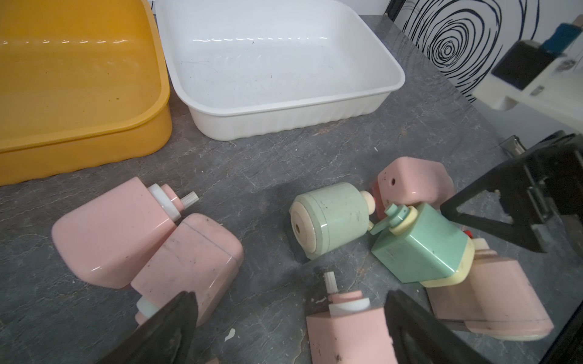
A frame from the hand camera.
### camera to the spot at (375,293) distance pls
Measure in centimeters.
Roughly 24.4 centimeters from the viewpoint.

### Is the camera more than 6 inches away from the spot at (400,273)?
yes

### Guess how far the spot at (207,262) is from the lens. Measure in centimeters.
It's about 14.9 centimeters away.

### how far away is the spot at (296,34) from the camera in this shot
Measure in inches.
The depth is 16.7 inches.

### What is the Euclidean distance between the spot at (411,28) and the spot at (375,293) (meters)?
About 0.732 meters.

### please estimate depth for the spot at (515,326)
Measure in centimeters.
Its depth is about 17.7 centimeters.

